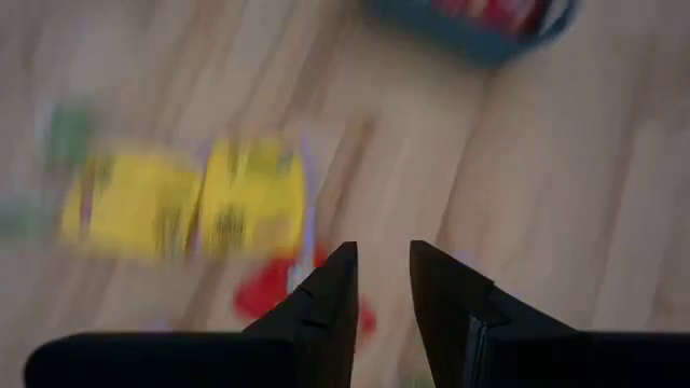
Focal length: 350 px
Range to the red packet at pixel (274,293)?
0.238 m
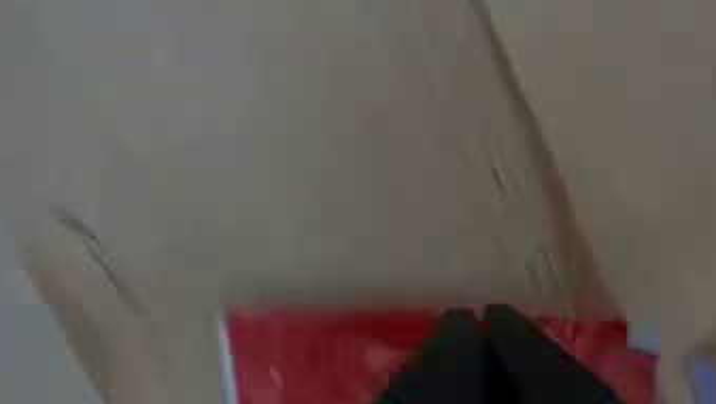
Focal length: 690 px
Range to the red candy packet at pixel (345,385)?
0.122 m
